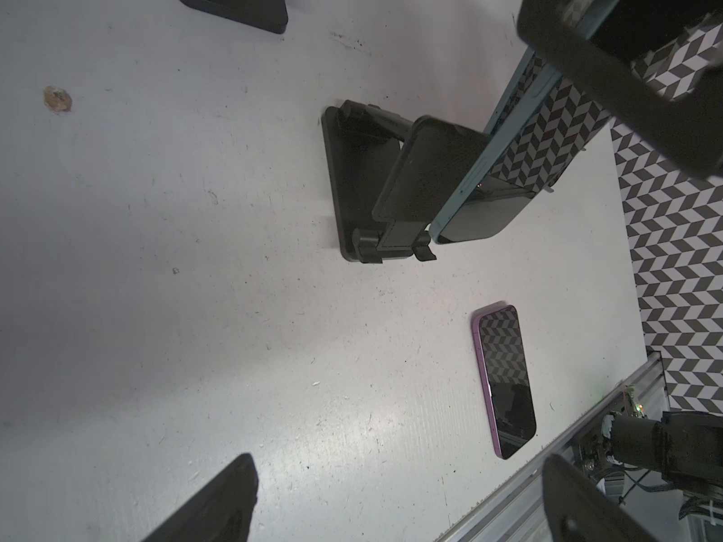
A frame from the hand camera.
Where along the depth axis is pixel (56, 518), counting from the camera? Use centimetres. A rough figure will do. 15 centimetres
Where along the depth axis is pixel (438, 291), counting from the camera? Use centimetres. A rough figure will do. 29 centimetres
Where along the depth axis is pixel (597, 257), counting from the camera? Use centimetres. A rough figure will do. 48 centimetres
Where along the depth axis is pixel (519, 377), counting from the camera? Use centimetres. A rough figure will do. 32 centimetres
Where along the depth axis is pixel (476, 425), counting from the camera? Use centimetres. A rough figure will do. 28 centimetres
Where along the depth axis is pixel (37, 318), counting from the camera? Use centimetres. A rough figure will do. 16 centimetres
